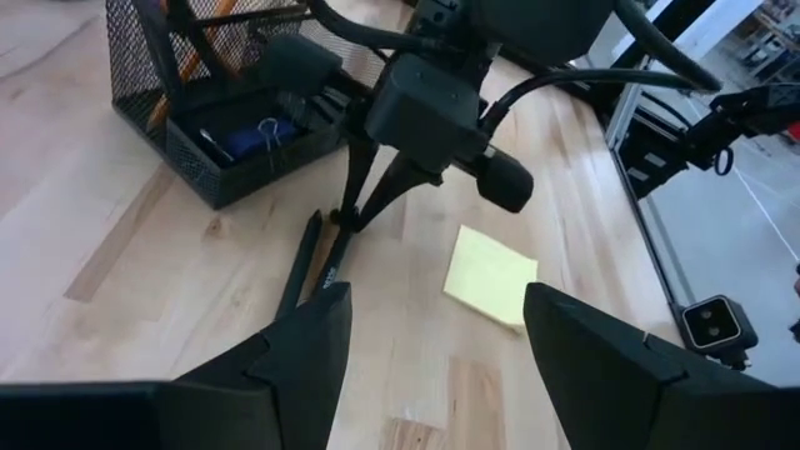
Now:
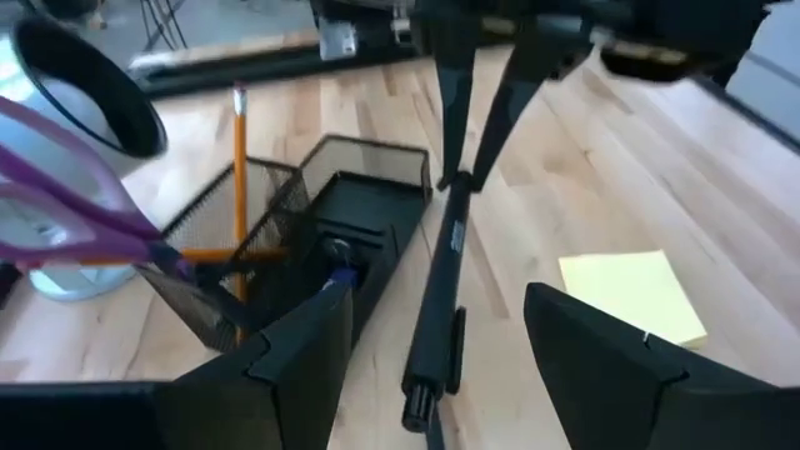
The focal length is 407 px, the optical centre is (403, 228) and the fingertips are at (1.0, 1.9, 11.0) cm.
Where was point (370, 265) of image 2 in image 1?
[311, 132]
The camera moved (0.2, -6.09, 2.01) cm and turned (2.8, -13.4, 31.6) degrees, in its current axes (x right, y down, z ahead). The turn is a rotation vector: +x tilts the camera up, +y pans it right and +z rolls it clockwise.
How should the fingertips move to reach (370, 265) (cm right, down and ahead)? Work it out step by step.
Same point in image 1: (311, 132)
Lens distortion: small
Without the rotation = (311, 132) rotated by (-2.8, 13.4, -31.6) degrees = (374, 189)
Disparity in y = 189 - 265 = -76 px
Pixels from centre = 189 - 228 = -39 px
Depth = (focal length × move down - pixels from centre × move ahead) / disparity = (407 × (-6.09) - (-39) × 2.01) / (-76) = (-2478.63 - (-78.39)) / (-76) = -2400.24 / (-76) = 31.6 cm
Right of the camera = (x - centre x) × depth / focal length = (370 - 403) × 31.6 / 407 = -2.6 cm
Down from the camera = (y - centre y) × depth / focal length = (265 - 228) × 31.6 / 407 = 2.9 cm
Offset = (right, down, depth) - fingertips = (-2.6, 2.9, 31.6) - (1.0, 1.9, 11.0) = (-3.6, 1.0, 20.6) cm
Between the fingers? no
